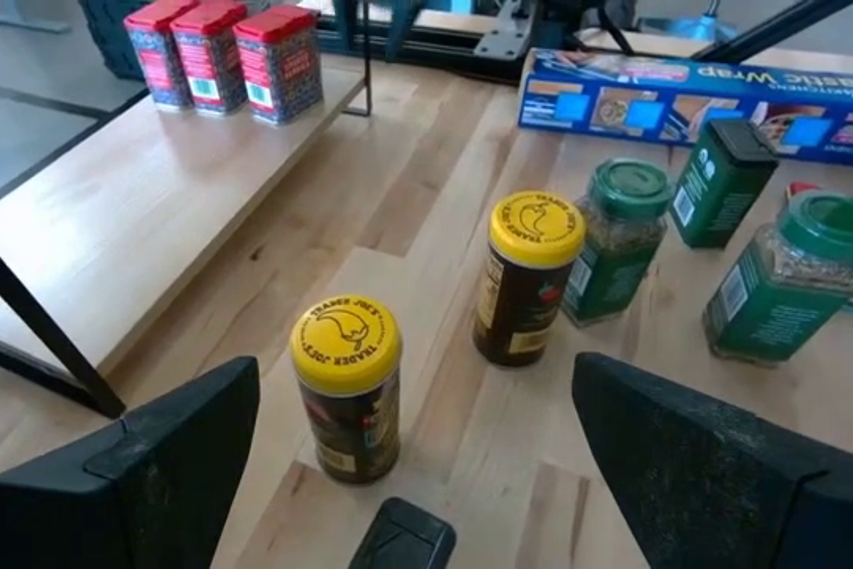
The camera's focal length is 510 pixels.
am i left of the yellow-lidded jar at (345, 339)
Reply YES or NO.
NO
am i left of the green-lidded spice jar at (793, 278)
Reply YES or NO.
YES
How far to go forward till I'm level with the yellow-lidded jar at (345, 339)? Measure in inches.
4.0 in
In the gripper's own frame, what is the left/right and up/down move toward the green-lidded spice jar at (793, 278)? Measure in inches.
8.7 in right, then 1.3 in down
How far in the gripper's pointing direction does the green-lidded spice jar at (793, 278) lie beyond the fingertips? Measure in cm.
16.2 cm
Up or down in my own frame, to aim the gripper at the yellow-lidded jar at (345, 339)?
down
